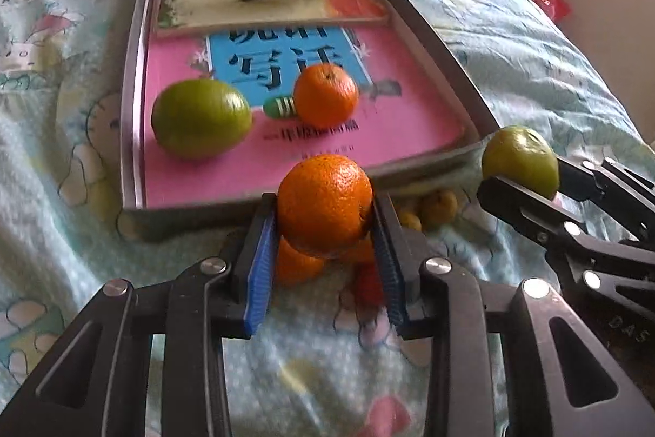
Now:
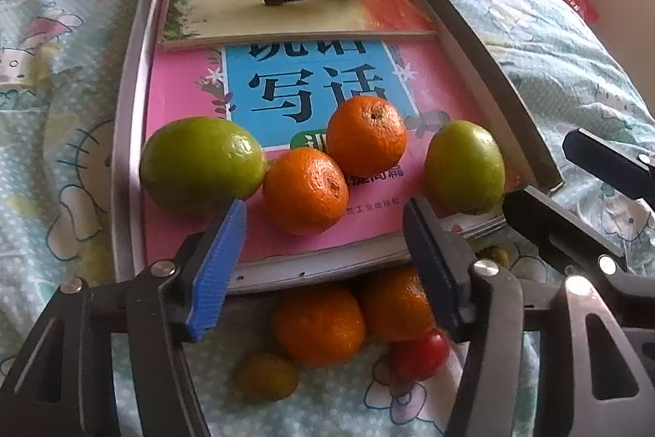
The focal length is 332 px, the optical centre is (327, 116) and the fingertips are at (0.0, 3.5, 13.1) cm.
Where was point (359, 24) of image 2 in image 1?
[321, 13]
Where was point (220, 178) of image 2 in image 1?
[213, 128]
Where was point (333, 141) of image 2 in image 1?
[297, 102]
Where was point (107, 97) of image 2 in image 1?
[111, 74]
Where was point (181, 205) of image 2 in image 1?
[178, 149]
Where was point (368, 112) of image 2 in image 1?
[323, 75]
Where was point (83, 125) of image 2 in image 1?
[91, 96]
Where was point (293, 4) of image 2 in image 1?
out of view
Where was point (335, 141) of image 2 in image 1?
[299, 103]
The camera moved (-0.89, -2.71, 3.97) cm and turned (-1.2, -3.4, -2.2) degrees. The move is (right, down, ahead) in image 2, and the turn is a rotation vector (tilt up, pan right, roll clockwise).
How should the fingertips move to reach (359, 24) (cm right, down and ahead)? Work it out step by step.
In image 1: (321, 13)
Lens distortion: small
Without the rotation = (321, 13) rotated by (1.2, 3.4, 2.2) degrees = (345, 5)
Shift in y = 5 - 24 = -19 px
Pixels from centre = 5 - 116 = -111 px
Depth = (focal length * move down - pixels from centre * move ahead) / shift = (332 * (-2.71) - (-111) * 3.97) / (-19) = (-899.72 - (-440.67)) / (-19) = -459.05 / (-19) = 24.2 cm
Right of the camera ≈ 2.3 cm
Down from the camera ≈ -6.9 cm
Offset = (right, down, depth) - fingertips = (2.3, -6.9, 24.2) - (0.0, 3.5, 13.1) = (2.3, -10.4, 11.1) cm
Between the fingers? no
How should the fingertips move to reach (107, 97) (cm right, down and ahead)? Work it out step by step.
In image 1: (111, 74)
Lens distortion: too large to triangulate
Depth ≈ 16.1 cm
Right of the camera ≈ -12.7 cm
Down from the camera ≈ -1.1 cm
Offset = (right, down, depth) - fingertips = (-12.7, -1.1, 16.1) - (0.0, 3.5, 13.1) = (-12.7, -4.6, 3.0) cm
Between the fingers? no
